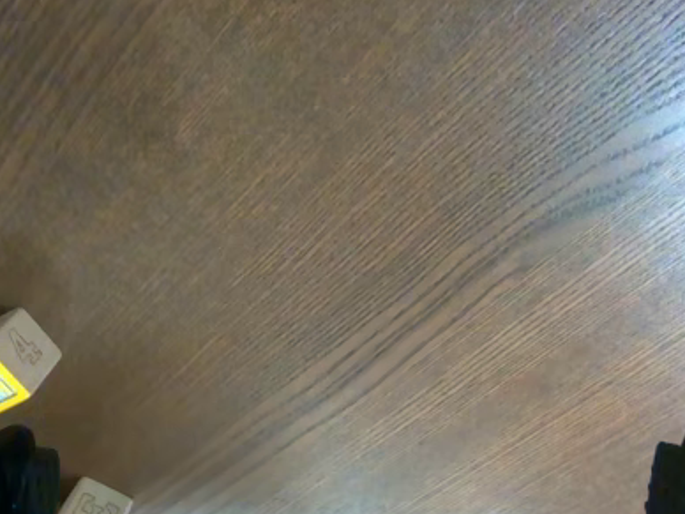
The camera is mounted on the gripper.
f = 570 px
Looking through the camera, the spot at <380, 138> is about 22 centimeters away.
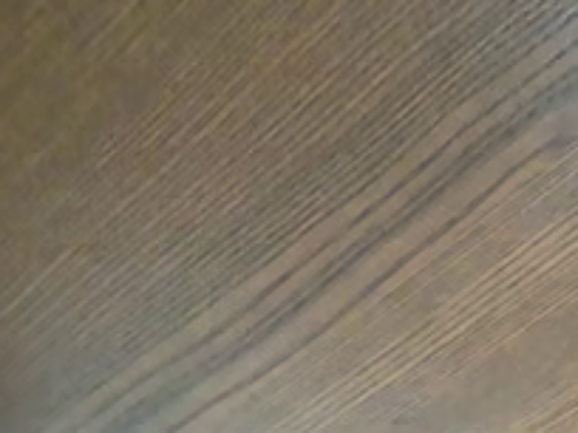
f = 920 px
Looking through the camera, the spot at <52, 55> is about 23 centimeters away.
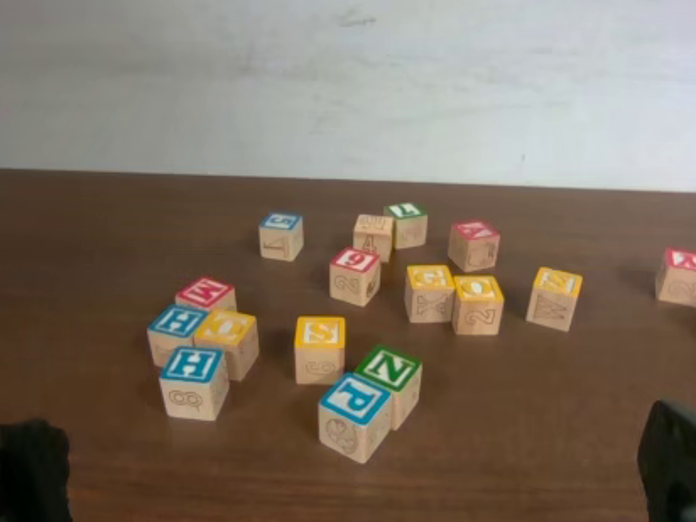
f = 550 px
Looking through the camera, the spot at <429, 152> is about 61 centimeters away.
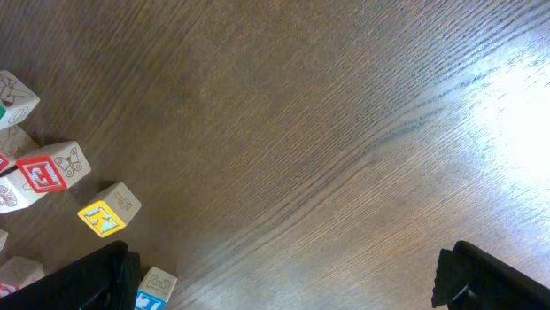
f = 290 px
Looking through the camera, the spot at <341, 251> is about 28 centimeters away.
